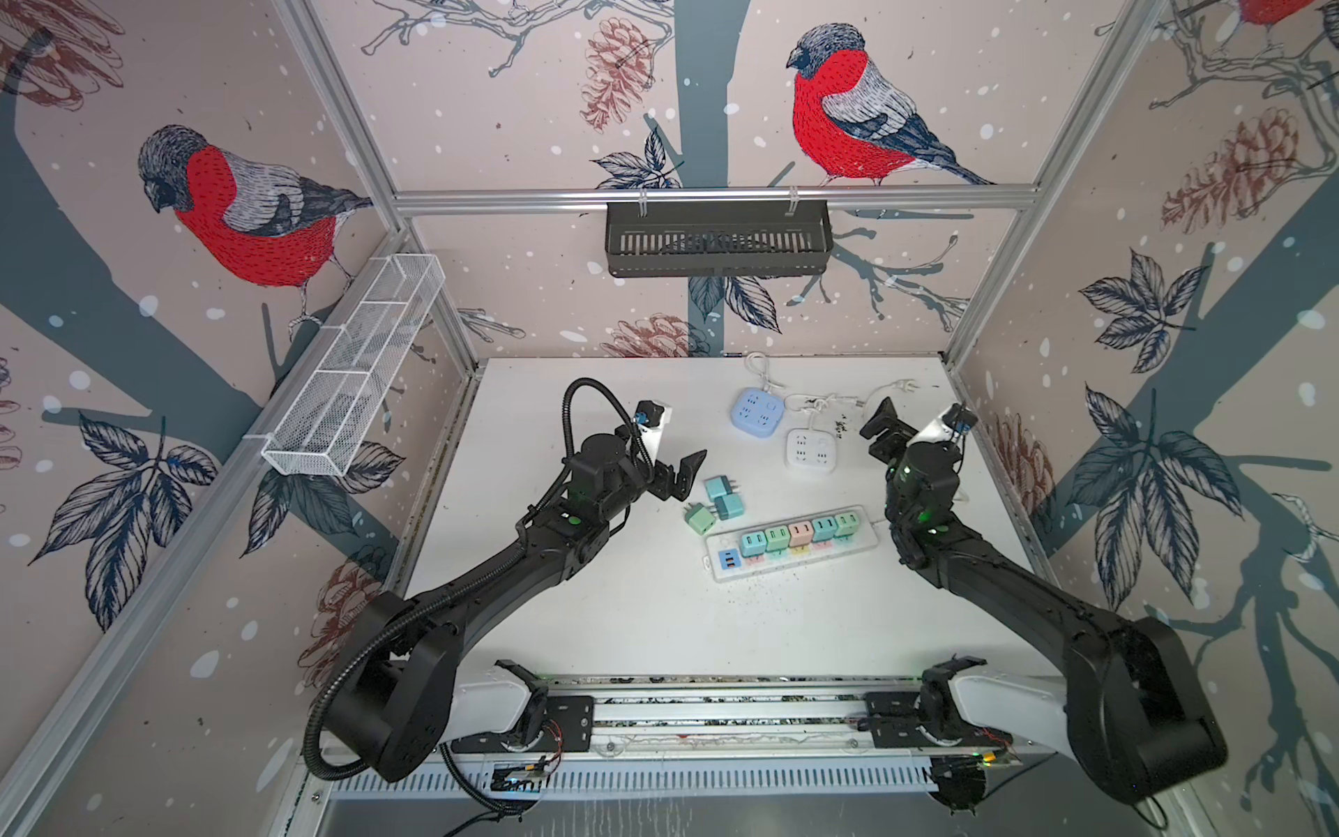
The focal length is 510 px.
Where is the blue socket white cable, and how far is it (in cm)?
(766, 382), 116.5 cm
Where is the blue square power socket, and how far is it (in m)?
(754, 411), 1.089 m
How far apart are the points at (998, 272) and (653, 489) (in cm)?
86.2
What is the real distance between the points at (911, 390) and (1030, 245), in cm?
36.0
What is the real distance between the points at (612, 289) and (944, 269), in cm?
71.9
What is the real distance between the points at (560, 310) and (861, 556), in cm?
82.5
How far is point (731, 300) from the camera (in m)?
1.16
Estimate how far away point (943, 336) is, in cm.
122.8
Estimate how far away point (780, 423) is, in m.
1.09
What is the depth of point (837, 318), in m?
1.20
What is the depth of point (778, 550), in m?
0.89
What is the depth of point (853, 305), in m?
1.17
